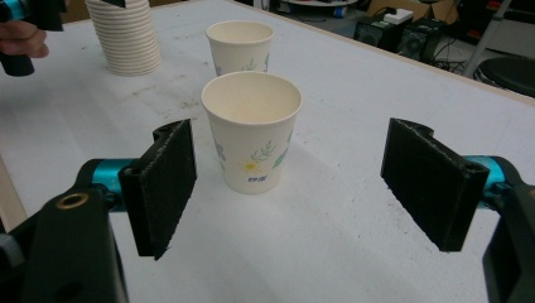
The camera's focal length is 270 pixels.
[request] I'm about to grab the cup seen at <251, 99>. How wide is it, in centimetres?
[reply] 6.1
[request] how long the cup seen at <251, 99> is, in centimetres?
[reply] 9.6
